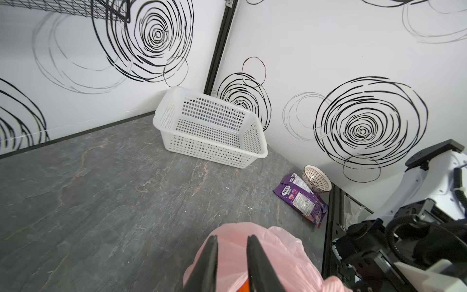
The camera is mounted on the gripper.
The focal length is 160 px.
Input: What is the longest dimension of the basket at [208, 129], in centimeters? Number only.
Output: 35.1
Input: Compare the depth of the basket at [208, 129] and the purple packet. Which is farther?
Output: basket
